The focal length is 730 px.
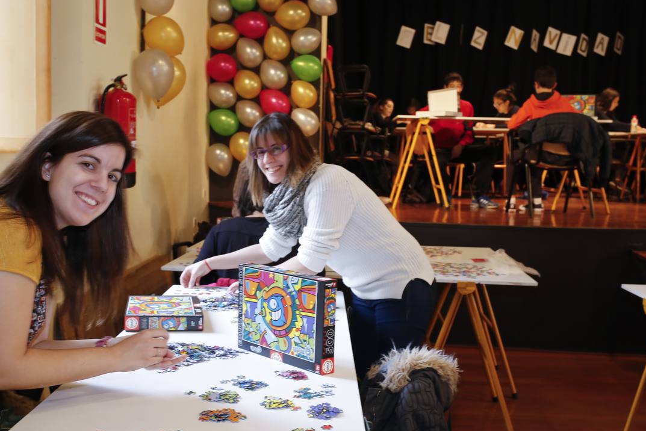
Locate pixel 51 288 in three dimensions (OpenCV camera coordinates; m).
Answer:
(-0.53, 0.14, 1.40)

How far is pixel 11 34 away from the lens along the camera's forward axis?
10.7 feet

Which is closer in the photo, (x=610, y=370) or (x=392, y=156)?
(x=610, y=370)

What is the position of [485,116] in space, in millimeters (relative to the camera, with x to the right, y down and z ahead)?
(2211, -1348, 10123)

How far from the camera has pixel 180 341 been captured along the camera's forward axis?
1.87 m

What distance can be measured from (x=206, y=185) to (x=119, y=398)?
15.4 feet

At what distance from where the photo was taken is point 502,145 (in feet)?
29.4

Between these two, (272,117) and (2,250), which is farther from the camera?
(272,117)

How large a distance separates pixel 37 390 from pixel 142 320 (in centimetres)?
33

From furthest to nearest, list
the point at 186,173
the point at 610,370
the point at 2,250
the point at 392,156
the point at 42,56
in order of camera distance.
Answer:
1. the point at 392,156
2. the point at 186,173
3. the point at 610,370
4. the point at 42,56
5. the point at 2,250

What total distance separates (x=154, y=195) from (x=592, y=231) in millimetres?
2855

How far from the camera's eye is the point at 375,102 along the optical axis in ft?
30.1

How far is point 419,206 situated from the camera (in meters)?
6.67

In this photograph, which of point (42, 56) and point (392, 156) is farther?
point (392, 156)

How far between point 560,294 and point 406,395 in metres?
3.67

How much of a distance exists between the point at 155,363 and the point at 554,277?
3803 millimetres

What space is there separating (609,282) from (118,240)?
3.98 metres

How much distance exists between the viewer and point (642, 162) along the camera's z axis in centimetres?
870

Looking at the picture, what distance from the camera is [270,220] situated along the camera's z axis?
2417 mm

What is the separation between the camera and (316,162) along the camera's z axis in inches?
91.7

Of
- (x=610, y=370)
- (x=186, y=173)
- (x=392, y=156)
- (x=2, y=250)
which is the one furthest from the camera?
(x=392, y=156)

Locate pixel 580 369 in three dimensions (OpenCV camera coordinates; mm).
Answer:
(1536, 923, 4424)

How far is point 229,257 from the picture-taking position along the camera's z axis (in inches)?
97.9
